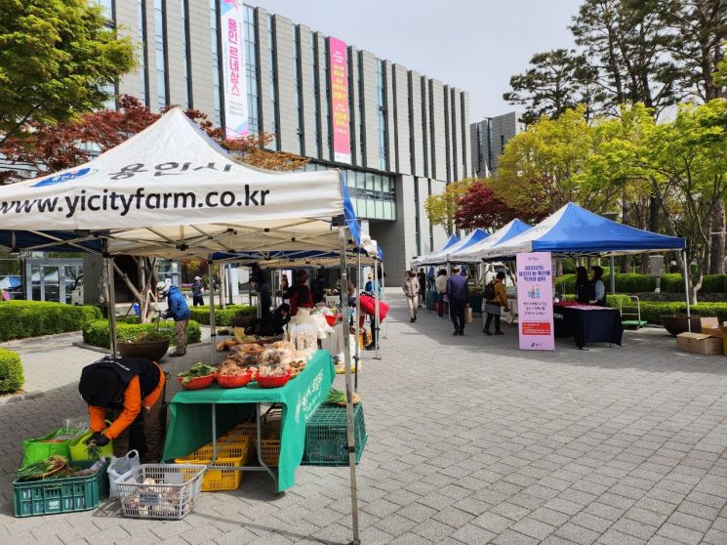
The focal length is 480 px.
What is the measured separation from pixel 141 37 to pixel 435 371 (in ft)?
94.2

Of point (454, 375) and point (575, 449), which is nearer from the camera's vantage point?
point (575, 449)

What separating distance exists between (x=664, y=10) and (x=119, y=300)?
110 feet

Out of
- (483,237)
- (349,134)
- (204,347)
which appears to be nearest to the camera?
(204,347)

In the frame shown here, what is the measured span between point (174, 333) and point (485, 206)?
78.9 ft

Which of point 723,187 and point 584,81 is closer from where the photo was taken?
point 723,187

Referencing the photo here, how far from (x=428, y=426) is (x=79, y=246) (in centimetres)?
463

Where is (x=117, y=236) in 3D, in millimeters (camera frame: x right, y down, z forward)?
(-2790, -404, 5496)

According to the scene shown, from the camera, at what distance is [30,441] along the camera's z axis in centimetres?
429

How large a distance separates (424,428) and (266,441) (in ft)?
6.61

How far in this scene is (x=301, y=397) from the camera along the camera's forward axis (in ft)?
14.8

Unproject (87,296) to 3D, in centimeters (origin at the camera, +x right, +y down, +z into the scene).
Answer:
(-1550, 134, 2719)

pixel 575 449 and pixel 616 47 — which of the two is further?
pixel 616 47

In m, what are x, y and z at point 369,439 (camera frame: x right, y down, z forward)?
(0.07, 1.85, 5.39)

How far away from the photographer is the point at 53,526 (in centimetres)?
362

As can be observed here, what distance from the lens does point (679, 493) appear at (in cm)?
390

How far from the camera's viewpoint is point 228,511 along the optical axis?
3814 millimetres

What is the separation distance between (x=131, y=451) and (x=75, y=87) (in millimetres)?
7866

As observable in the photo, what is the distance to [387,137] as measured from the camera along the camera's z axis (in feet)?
156

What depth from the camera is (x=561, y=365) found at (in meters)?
9.15

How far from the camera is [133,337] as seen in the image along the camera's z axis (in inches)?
472

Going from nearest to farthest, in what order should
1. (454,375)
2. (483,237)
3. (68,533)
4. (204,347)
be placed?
1. (68,533)
2. (454,375)
3. (204,347)
4. (483,237)

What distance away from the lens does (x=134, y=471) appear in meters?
4.01
